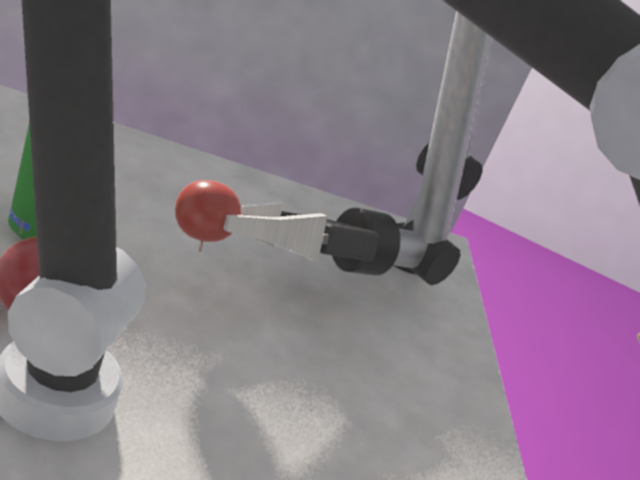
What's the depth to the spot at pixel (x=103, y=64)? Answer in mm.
584 millimetres

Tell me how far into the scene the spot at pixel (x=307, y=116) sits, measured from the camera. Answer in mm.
1266 millimetres

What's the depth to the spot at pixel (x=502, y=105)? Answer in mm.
1253 millimetres

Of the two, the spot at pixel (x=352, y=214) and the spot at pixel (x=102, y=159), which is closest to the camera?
the spot at pixel (x=102, y=159)

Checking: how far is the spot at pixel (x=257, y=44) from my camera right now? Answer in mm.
1217 millimetres

